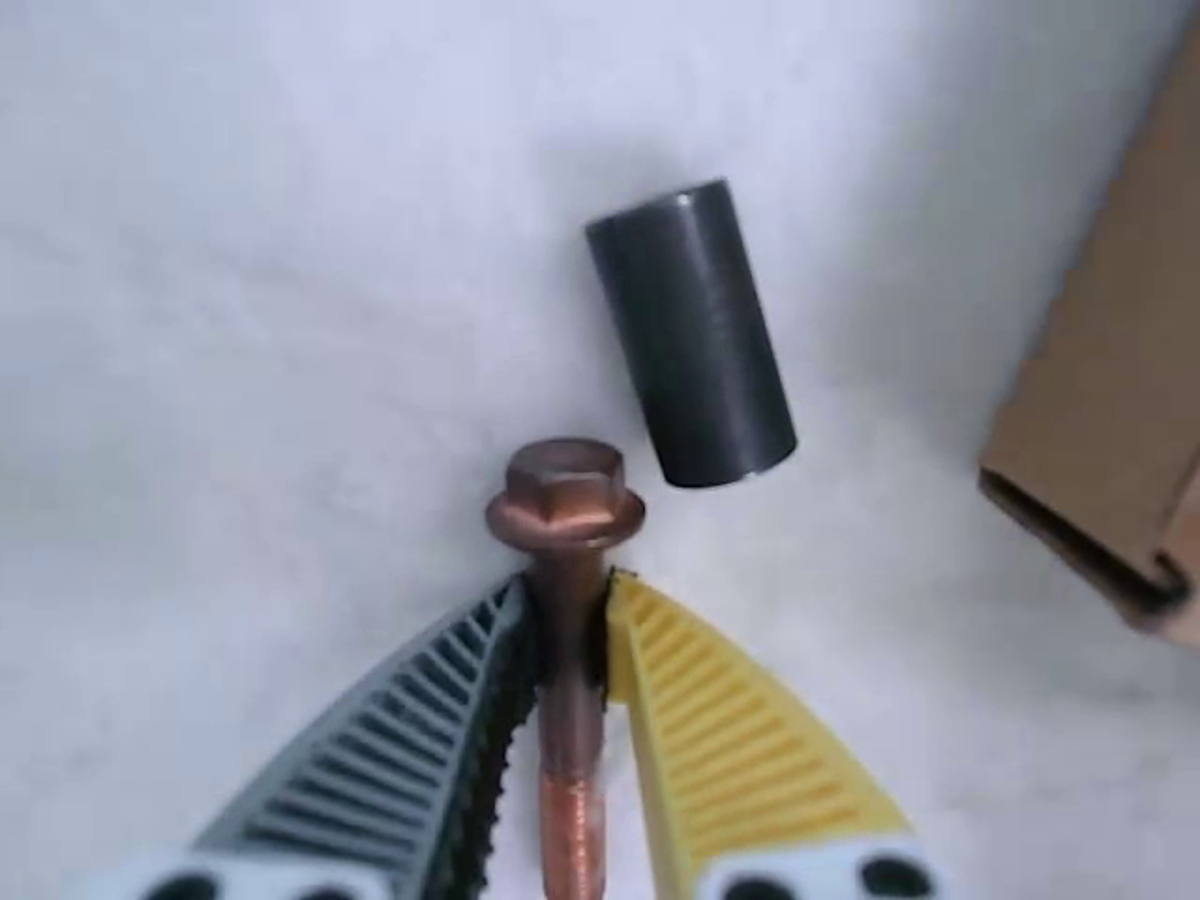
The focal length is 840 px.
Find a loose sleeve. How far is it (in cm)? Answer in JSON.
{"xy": [694, 332], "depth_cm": 11.3}
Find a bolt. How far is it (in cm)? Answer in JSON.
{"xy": [565, 509], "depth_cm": 11.3}
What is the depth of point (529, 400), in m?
0.135
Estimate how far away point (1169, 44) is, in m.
0.120
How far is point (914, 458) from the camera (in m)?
0.135
